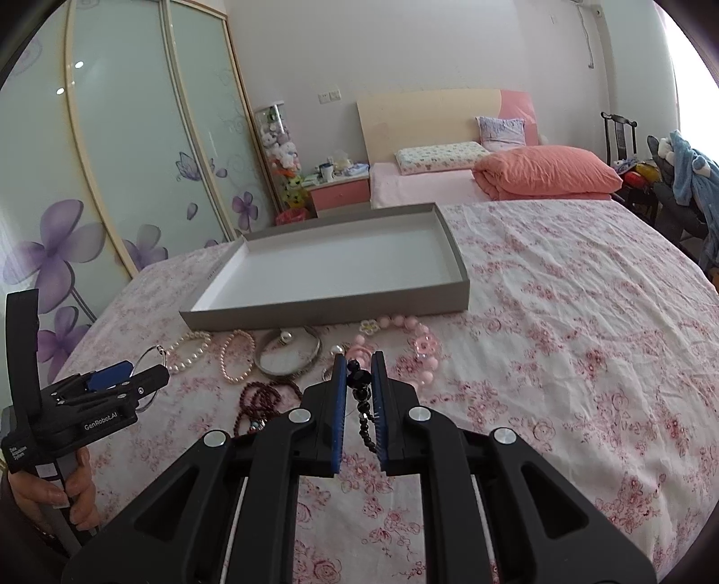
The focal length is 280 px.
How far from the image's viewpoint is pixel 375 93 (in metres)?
1.769

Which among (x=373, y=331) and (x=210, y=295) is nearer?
(x=373, y=331)

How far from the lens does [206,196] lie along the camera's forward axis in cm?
140.4

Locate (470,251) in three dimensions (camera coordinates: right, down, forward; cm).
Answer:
(14.0, -5.0, 32.6)

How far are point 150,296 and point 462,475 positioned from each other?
0.576 meters

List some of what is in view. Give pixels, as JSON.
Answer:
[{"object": "black bead bracelet", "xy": [361, 382]}]

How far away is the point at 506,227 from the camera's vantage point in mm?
351

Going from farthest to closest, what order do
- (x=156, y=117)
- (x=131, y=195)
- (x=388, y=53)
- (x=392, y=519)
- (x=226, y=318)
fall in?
(x=388, y=53)
(x=156, y=117)
(x=131, y=195)
(x=226, y=318)
(x=392, y=519)

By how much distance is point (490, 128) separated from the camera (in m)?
1.678

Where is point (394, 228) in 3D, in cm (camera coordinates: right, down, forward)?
(5.3, -9.5, 40.7)

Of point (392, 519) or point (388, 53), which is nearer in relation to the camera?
point (392, 519)

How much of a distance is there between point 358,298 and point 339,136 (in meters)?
2.164

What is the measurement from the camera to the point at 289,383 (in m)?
0.218

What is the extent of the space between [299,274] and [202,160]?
4.862ft

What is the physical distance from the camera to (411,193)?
4.605ft

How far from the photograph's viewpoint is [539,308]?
22.4 cm

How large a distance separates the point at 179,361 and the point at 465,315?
1.036ft

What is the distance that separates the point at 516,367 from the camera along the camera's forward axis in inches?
7.30
